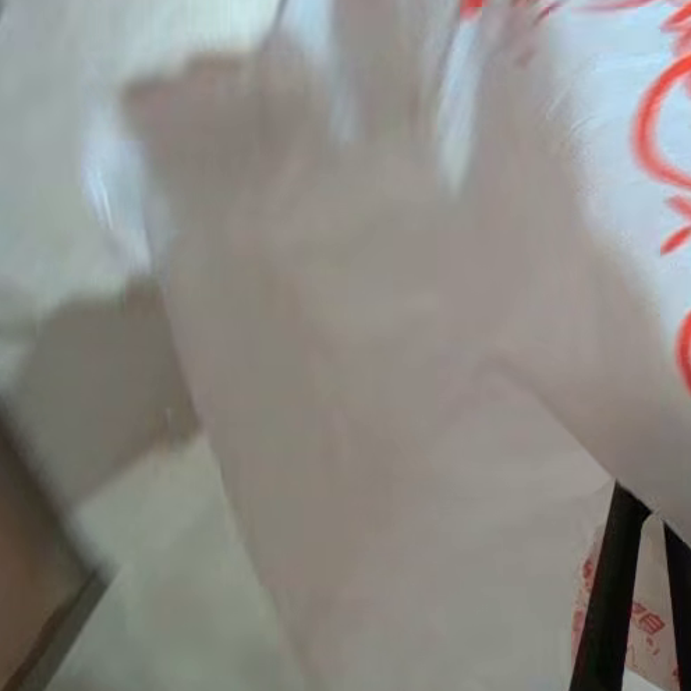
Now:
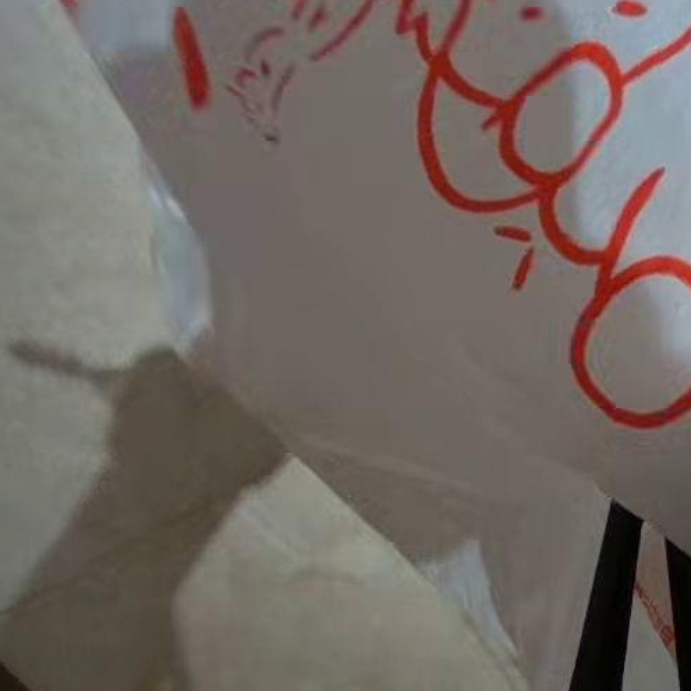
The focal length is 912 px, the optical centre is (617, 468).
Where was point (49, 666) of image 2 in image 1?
[49, 406]
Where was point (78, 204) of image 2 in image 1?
out of view
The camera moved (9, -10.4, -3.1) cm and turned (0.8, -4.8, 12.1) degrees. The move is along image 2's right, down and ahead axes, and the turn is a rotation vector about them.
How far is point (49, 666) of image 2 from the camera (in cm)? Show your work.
In image 1: (49, 406)
Lens distortion: small
Corrected for the turn = (49, 406) rotated by (-0.8, 4.8, -12.1) degrees = (150, 528)
Parallax in y = 528 - 666 = -138 px
Pixels from centre = 528 - 468 = 60 px
Depth = (focal length * move down - pixels from centre * move ahead) / parallax = (912 * (-10.4) - 60 * (-3.1)) / (-138) = (-9484.8 - (-186)) / (-138) = -9298.8 / (-138) = 67.4 cm
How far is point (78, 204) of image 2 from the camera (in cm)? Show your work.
In image 1: out of view, so can't triangulate
Depth by eye ~ 55.5 cm
